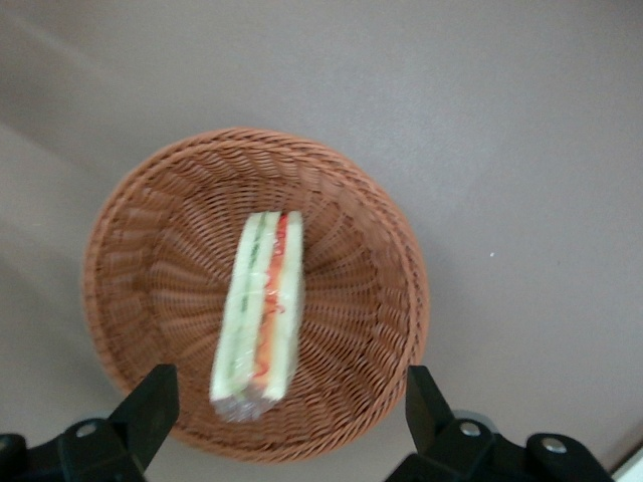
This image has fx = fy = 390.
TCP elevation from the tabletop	20 centimetres
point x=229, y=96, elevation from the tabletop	0 centimetres
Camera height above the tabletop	35 centimetres
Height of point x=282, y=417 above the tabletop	3 centimetres
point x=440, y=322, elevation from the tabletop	0 centimetres
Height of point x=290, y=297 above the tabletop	8 centimetres
